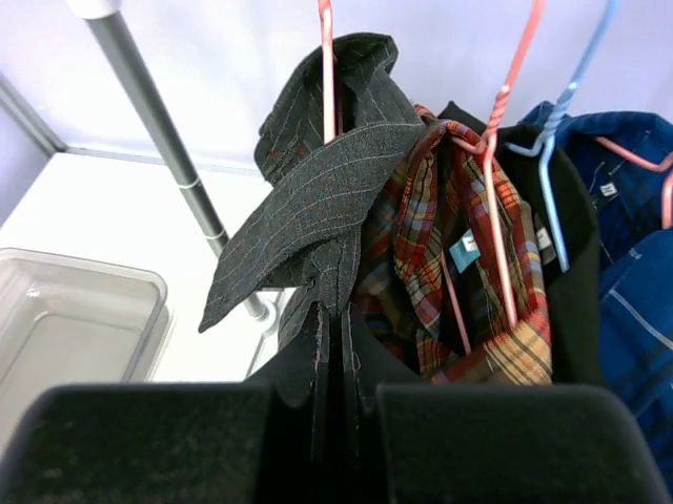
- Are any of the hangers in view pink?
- Yes, there are pink hangers in view.
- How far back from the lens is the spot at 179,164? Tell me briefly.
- Measured from the camera, the spot at 179,164 is 33.5 cm away.
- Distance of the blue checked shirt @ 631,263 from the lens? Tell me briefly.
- The distance from the camera to the blue checked shirt @ 631,263 is 21.3 cm.
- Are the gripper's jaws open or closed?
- Closed on the fabric
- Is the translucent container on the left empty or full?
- Empty
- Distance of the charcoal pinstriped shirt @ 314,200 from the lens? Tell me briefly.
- Measured from the camera, the charcoal pinstriped shirt @ 314,200 is 14.2 cm away.
